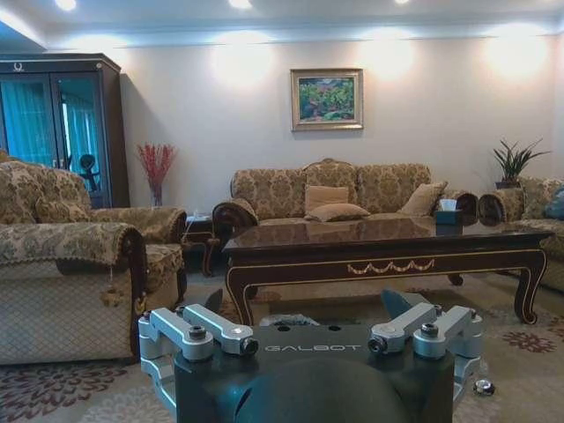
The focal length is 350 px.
How far back from the lens is point (527, 284)?
(A) 367 centimetres
(B) 189 centimetres
(C) 712 centimetres
B
How far back from the lens is point (331, 266)?
(A) 180 centimetres
(B) 104 centimetres
A
How far back from the lens is point (307, 110)?
(A) 1788 centimetres
(B) 388 centimetres
(C) 832 centimetres
B
How far back from the lens is point (508, 126)?
(A) 403 centimetres
(B) 194 centimetres
(C) 94 centimetres
(D) 835 centimetres
A
How far back from the lens is point (374, 63)?
(A) 155 centimetres
(B) 388 centimetres
(C) 245 centimetres
B
How far back from the lens is point (175, 212)?
(A) 236 centimetres
(B) 348 centimetres
A
From this vantage point, how far off is point (434, 107)?
(A) 635 centimetres
(B) 396 centimetres
B
Give the 3D distance separating point (175, 212) and point (331, 266).
(A) 117 centimetres
(B) 69 centimetres
A
